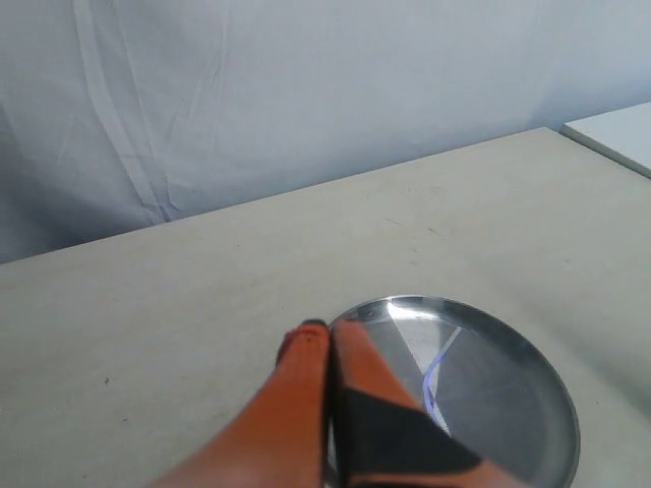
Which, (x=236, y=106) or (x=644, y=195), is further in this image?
(x=644, y=195)

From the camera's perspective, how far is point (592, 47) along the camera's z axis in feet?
3.205

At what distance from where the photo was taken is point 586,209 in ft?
2.577

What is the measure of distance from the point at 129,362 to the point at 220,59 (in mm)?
406

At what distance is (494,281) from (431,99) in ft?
1.248

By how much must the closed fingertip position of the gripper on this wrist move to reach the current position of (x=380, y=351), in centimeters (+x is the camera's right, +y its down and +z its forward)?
(6.0, 10.8, 42.1)

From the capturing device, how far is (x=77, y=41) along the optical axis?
1.967 feet

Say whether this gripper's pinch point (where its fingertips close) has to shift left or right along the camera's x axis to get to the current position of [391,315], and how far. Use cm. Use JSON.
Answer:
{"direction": "right", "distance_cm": 7.6}

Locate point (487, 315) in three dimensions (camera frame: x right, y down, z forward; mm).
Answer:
(185, 107, 568)

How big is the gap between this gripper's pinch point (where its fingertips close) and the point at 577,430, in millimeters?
438

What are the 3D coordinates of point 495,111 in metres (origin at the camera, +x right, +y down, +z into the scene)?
(0.332, -0.211, 0.970)

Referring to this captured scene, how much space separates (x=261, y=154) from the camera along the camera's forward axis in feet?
2.628

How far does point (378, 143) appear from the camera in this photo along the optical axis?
894 mm

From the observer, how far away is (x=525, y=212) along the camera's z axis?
0.772 m

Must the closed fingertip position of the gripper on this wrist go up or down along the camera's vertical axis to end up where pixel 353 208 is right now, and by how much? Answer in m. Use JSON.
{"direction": "up", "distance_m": 0.051}

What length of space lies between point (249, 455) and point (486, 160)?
2.980 ft

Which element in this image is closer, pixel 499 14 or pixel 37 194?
pixel 37 194

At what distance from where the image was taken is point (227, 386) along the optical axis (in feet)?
1.644

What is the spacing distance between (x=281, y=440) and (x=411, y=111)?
0.859 meters

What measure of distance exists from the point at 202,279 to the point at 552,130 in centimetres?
77.4

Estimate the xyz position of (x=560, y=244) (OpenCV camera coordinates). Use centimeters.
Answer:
(33.4, 3.3, 71.1)

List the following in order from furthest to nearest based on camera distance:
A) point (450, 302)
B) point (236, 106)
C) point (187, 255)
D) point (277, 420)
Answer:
1. point (236, 106)
2. point (187, 255)
3. point (450, 302)
4. point (277, 420)

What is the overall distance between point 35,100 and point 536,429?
663 mm

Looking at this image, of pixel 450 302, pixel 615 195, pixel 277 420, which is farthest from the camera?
pixel 615 195

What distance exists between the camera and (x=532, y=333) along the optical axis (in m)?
0.574

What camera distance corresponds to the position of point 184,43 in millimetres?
654
